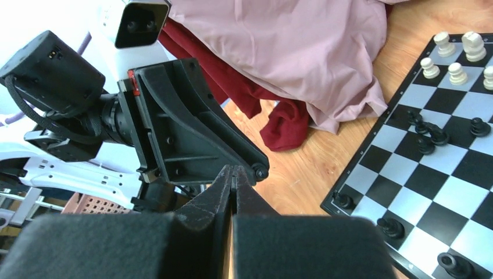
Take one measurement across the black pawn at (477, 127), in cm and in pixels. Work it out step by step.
Physical span ≈ 2.1 cm
Edge pixels: (470, 122), (487, 134)
Span in pixels = √((487 − 470)² + (134 − 122)²) = 21 px
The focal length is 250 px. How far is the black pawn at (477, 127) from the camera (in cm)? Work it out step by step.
Distance = focal length × physical span ÷ span in pixels = 250 × 2.1 ÷ 21 = 25.0 cm
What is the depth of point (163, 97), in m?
0.193
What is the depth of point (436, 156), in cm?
27.1
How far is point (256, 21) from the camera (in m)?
0.372
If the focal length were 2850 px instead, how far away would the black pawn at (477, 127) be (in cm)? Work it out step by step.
Distance = focal length × physical span ÷ span in pixels = 2850 × 2.1 ÷ 21 = 285.0 cm
